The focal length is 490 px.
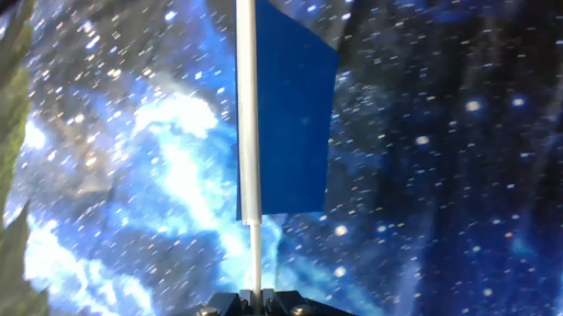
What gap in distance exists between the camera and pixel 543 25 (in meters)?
0.442

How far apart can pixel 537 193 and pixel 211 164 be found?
0.293m

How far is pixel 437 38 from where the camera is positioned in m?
0.462

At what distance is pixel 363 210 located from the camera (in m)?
0.454

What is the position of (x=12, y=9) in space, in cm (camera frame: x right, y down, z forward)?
(-31.8, -17.6, 58.0)

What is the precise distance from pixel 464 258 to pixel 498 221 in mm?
42

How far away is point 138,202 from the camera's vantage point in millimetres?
505

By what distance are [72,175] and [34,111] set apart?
0.092 m

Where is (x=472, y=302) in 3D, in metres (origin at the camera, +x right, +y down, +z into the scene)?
(0.160, 0.121, 0.423)

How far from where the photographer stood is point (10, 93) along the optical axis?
0.562m

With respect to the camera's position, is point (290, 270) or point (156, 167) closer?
point (290, 270)

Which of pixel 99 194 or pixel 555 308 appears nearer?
pixel 555 308

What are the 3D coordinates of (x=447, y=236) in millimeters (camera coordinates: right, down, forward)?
(143, 68, 435)

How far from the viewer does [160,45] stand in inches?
20.75

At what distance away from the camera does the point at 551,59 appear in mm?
437

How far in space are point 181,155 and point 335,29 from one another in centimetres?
19.7

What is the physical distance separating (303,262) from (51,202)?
0.282 m

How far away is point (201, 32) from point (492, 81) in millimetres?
286

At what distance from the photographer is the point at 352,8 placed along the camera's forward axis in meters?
0.484

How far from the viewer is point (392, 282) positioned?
43.9cm

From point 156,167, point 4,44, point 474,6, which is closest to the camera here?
point 474,6

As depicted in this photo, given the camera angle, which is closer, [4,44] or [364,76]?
[364,76]

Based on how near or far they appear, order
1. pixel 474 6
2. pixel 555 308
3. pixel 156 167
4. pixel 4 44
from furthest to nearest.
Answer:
pixel 4 44 > pixel 156 167 > pixel 474 6 > pixel 555 308
